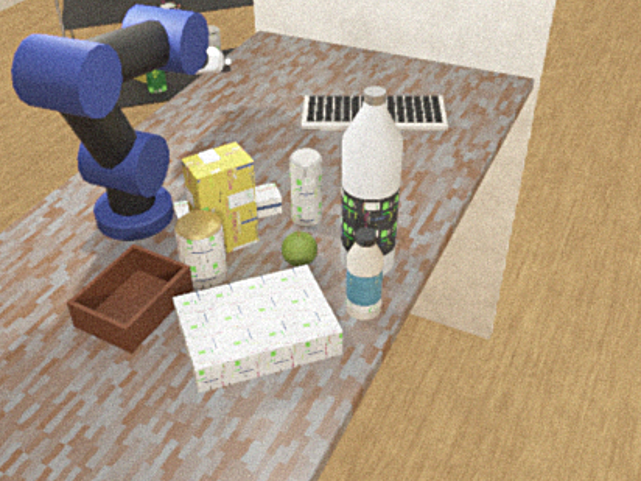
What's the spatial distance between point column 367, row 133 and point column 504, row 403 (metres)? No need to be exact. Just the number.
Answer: 1.3
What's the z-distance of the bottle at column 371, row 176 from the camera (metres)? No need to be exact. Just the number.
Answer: 1.1
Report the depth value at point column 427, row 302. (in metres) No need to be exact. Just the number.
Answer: 2.3
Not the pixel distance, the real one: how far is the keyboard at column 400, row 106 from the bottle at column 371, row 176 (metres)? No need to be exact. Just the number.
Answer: 0.6
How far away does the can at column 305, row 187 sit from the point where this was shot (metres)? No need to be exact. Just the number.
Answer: 1.3
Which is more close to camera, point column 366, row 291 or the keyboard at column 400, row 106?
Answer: point column 366, row 291
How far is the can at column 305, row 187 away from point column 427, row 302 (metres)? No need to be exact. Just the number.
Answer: 1.1
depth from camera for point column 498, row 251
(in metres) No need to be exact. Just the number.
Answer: 2.1
